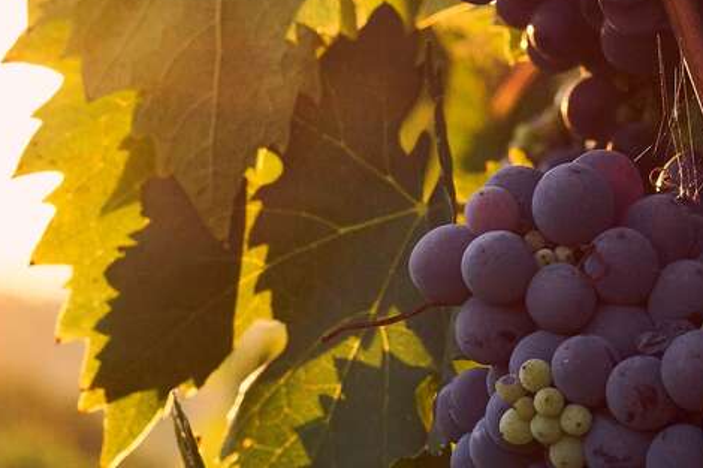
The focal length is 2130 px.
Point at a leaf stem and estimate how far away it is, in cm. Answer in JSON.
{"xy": [376, 322], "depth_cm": 42.7}
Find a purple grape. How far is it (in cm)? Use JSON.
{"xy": [700, 370], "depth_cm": 37.1}
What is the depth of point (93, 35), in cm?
51.4
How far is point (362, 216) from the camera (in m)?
0.53
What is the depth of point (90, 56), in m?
0.52
